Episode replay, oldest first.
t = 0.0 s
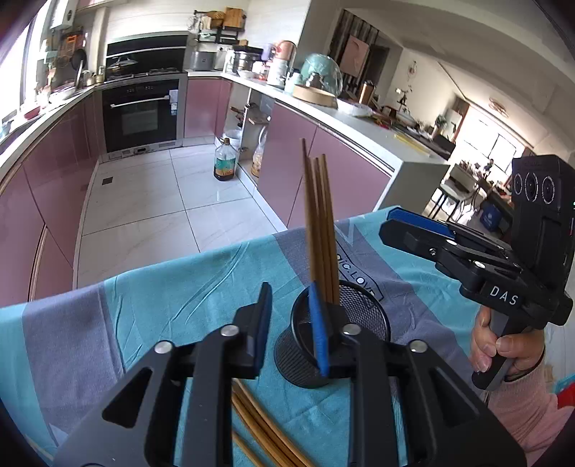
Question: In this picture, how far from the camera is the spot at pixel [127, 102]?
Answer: 1293 millimetres

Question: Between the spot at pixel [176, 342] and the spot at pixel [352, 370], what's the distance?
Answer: 217 millimetres

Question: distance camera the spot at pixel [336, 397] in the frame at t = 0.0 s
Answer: 200 millimetres

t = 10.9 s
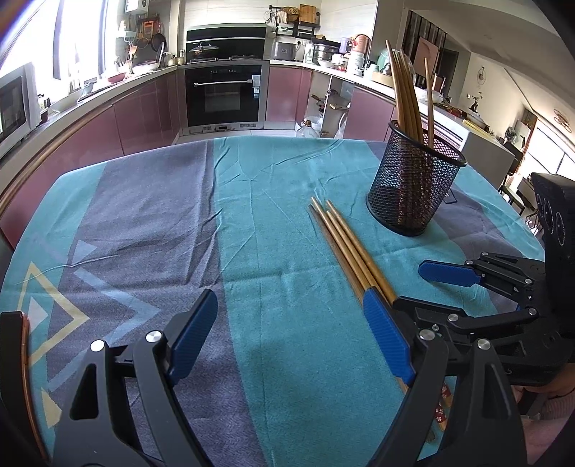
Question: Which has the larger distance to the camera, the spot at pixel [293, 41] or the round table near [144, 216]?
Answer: The spot at pixel [293, 41]

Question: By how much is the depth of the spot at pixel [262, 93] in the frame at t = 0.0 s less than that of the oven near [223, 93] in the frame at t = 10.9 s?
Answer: 541 millimetres

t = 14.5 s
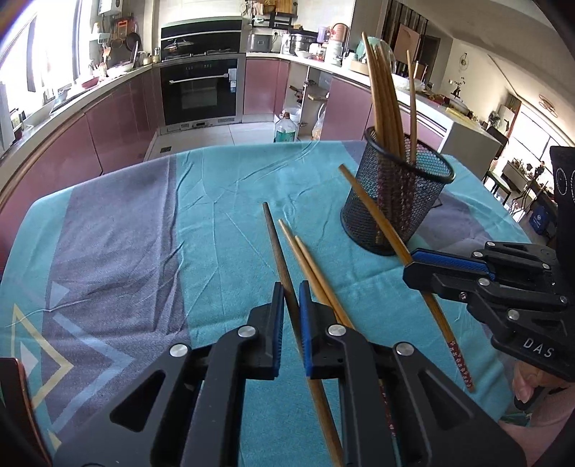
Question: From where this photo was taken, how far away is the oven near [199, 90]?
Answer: 1678 millimetres

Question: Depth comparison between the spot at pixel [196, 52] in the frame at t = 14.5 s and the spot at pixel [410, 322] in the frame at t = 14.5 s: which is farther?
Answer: The spot at pixel [196, 52] in the frame at t = 14.5 s

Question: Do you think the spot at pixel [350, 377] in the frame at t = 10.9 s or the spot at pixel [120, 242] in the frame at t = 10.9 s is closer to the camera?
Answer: The spot at pixel [350, 377] in the frame at t = 10.9 s

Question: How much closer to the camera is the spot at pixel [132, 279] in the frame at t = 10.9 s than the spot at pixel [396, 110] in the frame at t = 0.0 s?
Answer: 2054 millimetres

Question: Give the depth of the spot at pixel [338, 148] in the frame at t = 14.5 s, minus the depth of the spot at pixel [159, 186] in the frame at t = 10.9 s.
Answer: 106 millimetres

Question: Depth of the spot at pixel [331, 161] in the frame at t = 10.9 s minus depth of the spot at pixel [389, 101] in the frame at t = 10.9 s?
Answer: -544 millimetres

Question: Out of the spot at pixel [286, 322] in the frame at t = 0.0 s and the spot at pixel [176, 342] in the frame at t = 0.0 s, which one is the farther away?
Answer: The spot at pixel [286, 322] in the frame at t = 0.0 s

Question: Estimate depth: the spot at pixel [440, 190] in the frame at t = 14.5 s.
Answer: 148 millimetres

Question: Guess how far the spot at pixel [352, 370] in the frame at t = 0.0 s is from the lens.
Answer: 64 millimetres

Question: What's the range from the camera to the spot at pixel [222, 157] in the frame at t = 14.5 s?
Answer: 265 millimetres

